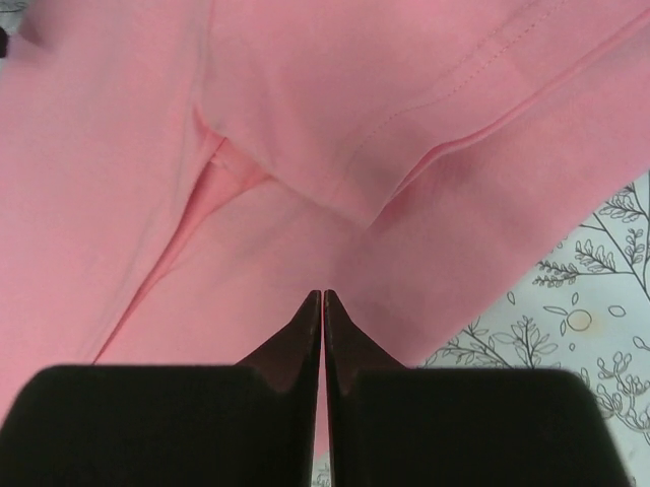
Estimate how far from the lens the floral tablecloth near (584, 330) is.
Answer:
157 millimeters.
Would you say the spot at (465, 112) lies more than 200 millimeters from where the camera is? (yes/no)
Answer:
No.
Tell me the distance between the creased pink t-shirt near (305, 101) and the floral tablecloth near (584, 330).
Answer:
141 millimeters.
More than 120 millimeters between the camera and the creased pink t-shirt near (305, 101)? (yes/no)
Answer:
Yes.
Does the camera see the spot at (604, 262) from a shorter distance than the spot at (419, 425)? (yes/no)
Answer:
No.
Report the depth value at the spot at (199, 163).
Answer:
167 millimeters.
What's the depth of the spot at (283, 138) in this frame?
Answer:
150 millimeters.
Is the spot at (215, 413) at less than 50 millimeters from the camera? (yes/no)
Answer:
Yes.
